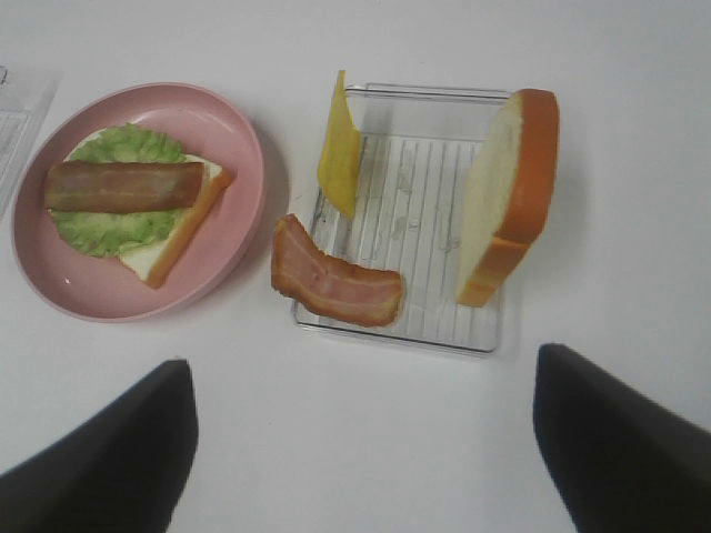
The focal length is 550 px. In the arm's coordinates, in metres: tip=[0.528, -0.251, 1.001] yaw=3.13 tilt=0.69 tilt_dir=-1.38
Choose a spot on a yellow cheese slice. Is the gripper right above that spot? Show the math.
Yellow cheese slice: pixel (339, 166)
Spot straight below the gripper: (408, 412)
Error right in the image ≈ -0.047 m
Error up in the image ≈ 0.177 m
Image right, in the arm's axes = (cos(yaw), sin(yaw)) = (cos(3.13), sin(3.13)) = (-1.000, 0.012)
Image up, in the arm's axes = (-sin(yaw), cos(yaw)) = (-0.012, -1.000)
Move = error right · image right + error up · image up = -0.047 · (-1.000, 0.012) + 0.177 · (-0.012, -1.000) = (0.045, -0.178) m
Target = tip + move = (0.528, -0.251) + (0.045, -0.178) = (0.573, -0.429) m
Length of the move = √(0.045² + (-0.178)²) = 0.184 m
Lined up (within 0.02 m)? 0.184 ≥ 0.02, so no
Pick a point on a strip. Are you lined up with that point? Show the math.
Strip: pixel (344, 291)
Spot straight below the gripper: (408, 412)
Error right in the image ≈ -0.042 m
Error up in the image ≈ 0.081 m
Image right, in the arm's axes = (cos(yaw), sin(yaw)) = (cos(3.13), sin(3.13)) = (-1.000, 0.012)
Image up, in the arm's axes = (-sin(yaw), cos(yaw)) = (-0.012, -1.000)
Move = error right · image right + error up · image up = -0.042 · (-1.000, 0.012) + 0.081 · (-0.012, -1.000) = (0.041, -0.082) m
Target = tip + move = (0.528, -0.251) + (0.041, -0.082) = (0.569, -0.333) m
Length of the move = √(0.041² + (-0.082)²) = 0.092 m
Lined up (within 0.02 m)? 0.092 ≥ 0.02, so no
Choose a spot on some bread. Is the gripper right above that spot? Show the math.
Bread: pixel (512, 174)
Spot straight below the gripper: (408, 412)
Error right in the image ≈ 0.062 m
Error up in the image ≈ 0.118 m
Image right, in the arm's axes = (cos(yaw), sin(yaw)) = (cos(3.13), sin(3.13)) = (-1.000, 0.012)
Image up, in the arm's axes = (-sin(yaw), cos(yaw)) = (-0.012, -1.000)
Move = error right · image right + error up · image up = 0.062 · (-1.000, 0.012) + 0.118 · (-0.012, -1.000) = (-0.063, -0.117) m
Target = tip + move = (0.528, -0.251) + (-0.063, -0.117) = (0.465, -0.368) m
Length of the move = √((-0.063)² + (-0.117)²) = 0.133 m
Lined up (within 0.02 m)? 0.133 ≥ 0.02, so no
